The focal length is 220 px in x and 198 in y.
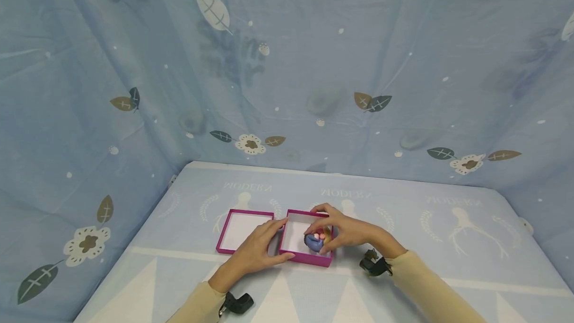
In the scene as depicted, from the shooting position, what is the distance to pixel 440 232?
0.587 metres

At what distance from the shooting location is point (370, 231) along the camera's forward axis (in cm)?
44.8

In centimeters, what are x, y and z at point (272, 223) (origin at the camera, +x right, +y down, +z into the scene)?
(-3.3, 16.0, 51.9)

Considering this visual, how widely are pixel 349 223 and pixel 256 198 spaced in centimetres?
29.6

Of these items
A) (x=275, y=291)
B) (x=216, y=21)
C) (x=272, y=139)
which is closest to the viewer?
(x=216, y=21)

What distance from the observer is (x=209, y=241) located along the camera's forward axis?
56.0 centimetres

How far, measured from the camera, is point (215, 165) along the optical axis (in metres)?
0.773

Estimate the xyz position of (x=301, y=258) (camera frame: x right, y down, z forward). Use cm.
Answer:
(3.2, 23.5, 49.0)

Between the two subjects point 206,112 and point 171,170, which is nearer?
point 206,112

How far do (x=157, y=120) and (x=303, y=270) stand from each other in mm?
591

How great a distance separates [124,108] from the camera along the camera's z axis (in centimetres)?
52.7

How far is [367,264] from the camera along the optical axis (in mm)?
463

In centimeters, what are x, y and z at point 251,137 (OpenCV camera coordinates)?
(-10.6, -8.1, 66.7)

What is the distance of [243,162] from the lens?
749 millimetres

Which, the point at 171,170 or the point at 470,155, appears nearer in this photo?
the point at 470,155

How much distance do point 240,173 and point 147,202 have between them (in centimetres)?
28.3

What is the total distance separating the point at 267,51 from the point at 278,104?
0.138 m

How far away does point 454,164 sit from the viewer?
643mm

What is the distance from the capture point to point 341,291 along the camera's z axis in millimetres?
483

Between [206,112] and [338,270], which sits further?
[206,112]

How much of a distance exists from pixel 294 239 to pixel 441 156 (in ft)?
1.578

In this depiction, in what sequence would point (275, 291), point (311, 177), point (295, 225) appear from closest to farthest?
point (275, 291) → point (295, 225) → point (311, 177)

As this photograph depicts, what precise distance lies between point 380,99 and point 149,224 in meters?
0.689
